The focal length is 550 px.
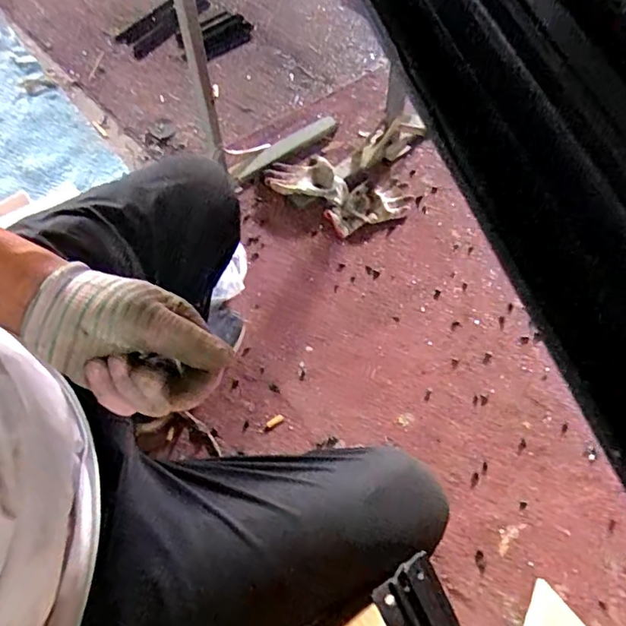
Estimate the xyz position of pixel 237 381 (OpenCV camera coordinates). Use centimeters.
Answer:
(-14.4, 13.1, 103.9)

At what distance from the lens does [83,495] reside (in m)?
0.421

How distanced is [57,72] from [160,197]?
3.733 ft

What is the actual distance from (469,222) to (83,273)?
40.09 inches

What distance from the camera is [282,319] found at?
111.4 cm

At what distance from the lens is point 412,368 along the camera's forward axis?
1058mm

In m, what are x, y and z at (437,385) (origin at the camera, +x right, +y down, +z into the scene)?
(0.239, 0.139, 1.042)

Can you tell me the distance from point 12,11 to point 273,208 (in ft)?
3.475

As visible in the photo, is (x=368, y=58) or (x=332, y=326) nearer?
(x=332, y=326)

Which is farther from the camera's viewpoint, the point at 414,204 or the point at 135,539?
the point at 414,204

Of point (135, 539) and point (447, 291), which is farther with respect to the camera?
point (447, 291)

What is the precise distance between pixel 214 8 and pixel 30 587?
1654 mm

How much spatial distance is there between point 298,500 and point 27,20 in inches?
66.58

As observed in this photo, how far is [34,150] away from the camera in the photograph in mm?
1342

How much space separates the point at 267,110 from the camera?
4.585 ft

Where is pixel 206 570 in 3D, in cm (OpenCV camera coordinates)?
(-8.0, 19.4, 41.1)

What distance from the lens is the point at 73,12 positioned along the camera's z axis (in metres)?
1.616

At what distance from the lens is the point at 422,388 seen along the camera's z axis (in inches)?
40.79

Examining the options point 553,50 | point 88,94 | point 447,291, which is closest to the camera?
point 553,50

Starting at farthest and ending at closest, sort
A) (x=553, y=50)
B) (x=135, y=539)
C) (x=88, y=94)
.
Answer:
(x=88, y=94)
(x=135, y=539)
(x=553, y=50)

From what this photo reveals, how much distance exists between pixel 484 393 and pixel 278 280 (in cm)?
47.3

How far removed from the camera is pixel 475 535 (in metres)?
0.928

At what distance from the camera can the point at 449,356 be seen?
107.2 cm
